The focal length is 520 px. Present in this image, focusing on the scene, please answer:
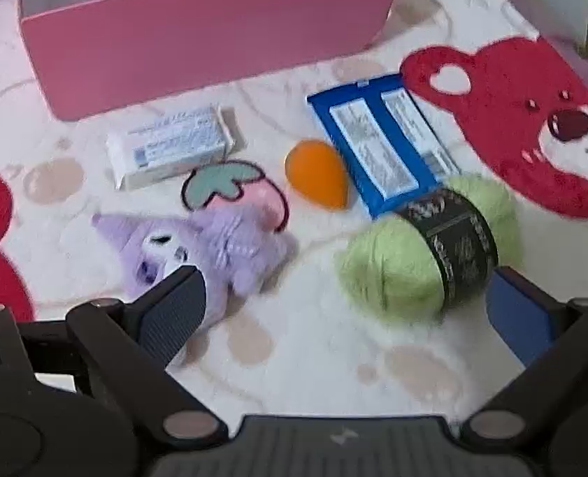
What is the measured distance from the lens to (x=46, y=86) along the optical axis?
1.075 feet

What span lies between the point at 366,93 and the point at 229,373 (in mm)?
238

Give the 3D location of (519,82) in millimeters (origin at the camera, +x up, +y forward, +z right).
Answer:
(139, 429, 206)

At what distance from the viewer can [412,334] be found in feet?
1.08

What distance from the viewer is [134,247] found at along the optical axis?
0.31m

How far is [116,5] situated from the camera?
28.8 cm

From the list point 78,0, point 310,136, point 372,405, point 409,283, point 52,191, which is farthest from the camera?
point 78,0

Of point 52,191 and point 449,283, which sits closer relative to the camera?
point 449,283

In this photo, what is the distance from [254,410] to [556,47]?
1.444ft

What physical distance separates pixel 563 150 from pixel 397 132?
0.16m

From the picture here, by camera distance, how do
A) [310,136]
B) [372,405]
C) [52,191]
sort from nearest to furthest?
[372,405] < [52,191] < [310,136]

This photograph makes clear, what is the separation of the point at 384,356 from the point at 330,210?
110 mm

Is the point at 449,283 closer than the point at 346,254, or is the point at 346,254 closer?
the point at 449,283

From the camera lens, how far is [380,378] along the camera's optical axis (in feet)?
1.03

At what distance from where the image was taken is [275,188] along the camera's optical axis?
369 millimetres

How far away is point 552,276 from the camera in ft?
1.16

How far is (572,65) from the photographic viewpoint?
44.9 cm

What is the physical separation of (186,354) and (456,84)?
0.31 meters

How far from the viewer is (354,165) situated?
374mm

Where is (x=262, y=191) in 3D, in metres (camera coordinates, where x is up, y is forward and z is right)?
(0.033, 0.368, -0.022)

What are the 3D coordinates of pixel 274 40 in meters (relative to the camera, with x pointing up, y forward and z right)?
(0.150, 0.378, -0.017)

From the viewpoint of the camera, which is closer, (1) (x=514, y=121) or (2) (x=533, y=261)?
(2) (x=533, y=261)

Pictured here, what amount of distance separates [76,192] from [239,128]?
132 mm
